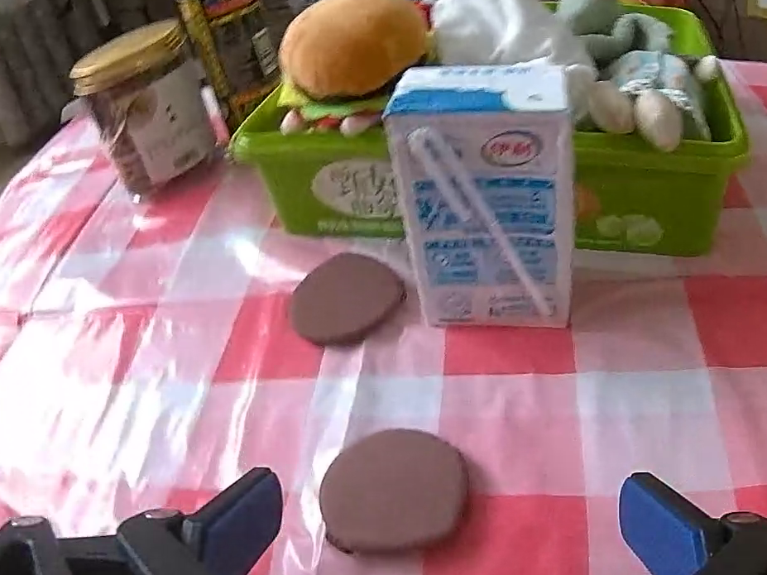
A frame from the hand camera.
Input: After a 90-degree counterclockwise rotation of the image, is the plush burger positioned below or above the cookie jar?
Output: above
Input: If the plush burger slides right in the image, does the sideways gap between it and the pale green plush doll get smaller?
Output: yes
Input: From the point of view of a person staring straight into this camera, is the pale green plush doll toward their right or left?
Output: left
Input: Swinging the camera left or right would put the green bin @ (x=660, y=194) closer to the centre of view. Which is it?
Output: right
